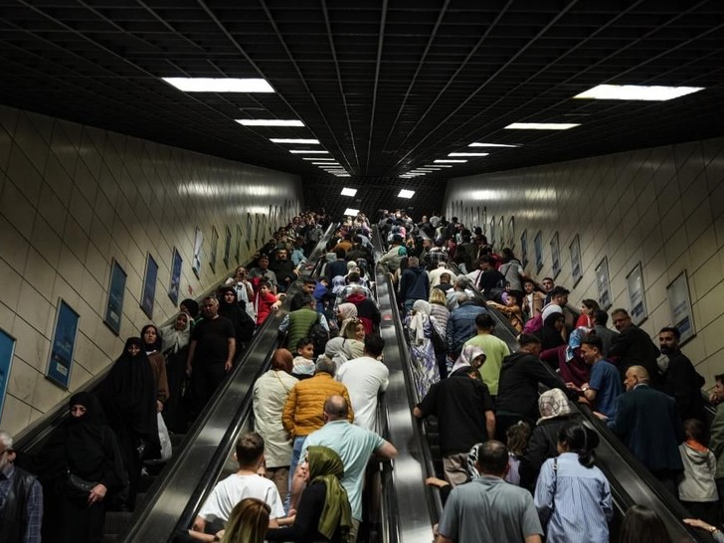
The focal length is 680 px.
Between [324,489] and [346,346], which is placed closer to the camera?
[324,489]

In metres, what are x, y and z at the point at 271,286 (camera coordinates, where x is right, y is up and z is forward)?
(-1.52, -0.26, 11.36)

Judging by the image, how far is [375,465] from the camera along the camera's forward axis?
4895mm

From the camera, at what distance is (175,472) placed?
480 centimetres

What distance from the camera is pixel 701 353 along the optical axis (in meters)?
8.36

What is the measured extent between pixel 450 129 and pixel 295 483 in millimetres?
7236

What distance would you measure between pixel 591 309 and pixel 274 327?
3.82m

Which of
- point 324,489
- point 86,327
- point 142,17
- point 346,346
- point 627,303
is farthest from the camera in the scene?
point 627,303

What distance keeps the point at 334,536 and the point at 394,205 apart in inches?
1157

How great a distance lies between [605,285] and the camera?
11600 mm

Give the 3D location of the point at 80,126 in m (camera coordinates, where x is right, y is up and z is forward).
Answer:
(-3.51, 1.80, 8.32)

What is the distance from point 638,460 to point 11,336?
570cm

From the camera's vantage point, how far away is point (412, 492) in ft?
14.8

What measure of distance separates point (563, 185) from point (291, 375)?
951cm

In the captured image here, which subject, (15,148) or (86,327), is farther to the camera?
(86,327)

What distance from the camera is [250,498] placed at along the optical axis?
3053 mm

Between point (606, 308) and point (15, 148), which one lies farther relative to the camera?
point (606, 308)

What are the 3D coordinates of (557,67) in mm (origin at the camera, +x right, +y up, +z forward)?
(1712, 1791, 5971)

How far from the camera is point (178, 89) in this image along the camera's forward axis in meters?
6.80

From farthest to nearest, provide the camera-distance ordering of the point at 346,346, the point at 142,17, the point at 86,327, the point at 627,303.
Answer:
the point at 627,303 → the point at 86,327 → the point at 346,346 → the point at 142,17

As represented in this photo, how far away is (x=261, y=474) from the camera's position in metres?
4.13

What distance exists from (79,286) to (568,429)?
6.05 metres

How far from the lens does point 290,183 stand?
26.4 meters
